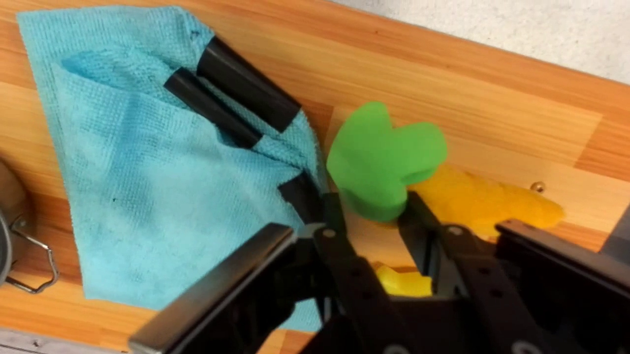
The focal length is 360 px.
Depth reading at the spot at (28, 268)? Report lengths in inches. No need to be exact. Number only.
9
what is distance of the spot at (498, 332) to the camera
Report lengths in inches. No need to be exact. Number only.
3
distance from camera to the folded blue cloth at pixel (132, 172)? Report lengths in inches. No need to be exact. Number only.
7
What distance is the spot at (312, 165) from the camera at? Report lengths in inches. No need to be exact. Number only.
7
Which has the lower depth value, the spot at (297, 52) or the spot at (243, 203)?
spot at (297, 52)
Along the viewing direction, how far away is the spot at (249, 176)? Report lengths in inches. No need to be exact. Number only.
7
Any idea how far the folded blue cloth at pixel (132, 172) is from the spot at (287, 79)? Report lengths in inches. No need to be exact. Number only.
4
